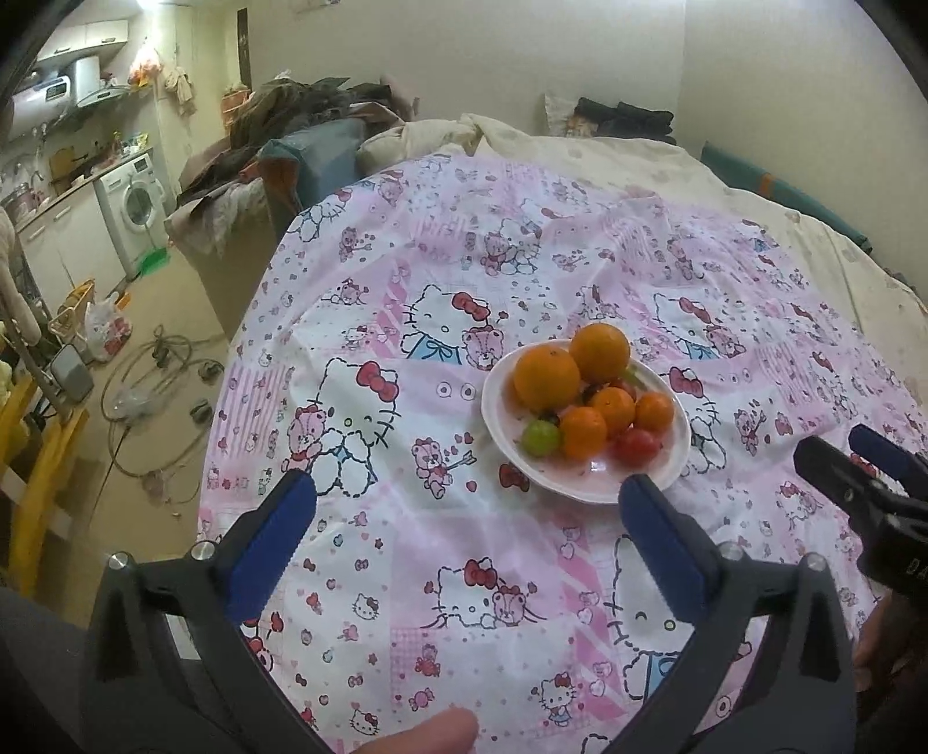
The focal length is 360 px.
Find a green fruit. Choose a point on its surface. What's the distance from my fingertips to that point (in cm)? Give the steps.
Where the fingertips would meet: pixel (465, 465), depth ≈ 13.1 cm
Green fruit: pixel (539, 441), depth ≈ 28.1 cm
Forward = object depth − fingertip depth = 28.1 − 13.1 = 15.0 cm
Right of the fingertips ≈ 6.0 cm
Down from the fingertips ≈ 2.0 cm
Distance = √(forward² + right² + down²) = √(15.0² + 6.0² + 2.0²) = 16.3 cm
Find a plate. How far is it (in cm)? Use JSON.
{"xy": [594, 480], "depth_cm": 27.2}
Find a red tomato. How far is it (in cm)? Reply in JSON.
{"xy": [636, 446], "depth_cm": 27.2}
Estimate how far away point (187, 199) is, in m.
0.601
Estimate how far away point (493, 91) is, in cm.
118.9
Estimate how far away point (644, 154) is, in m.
1.034
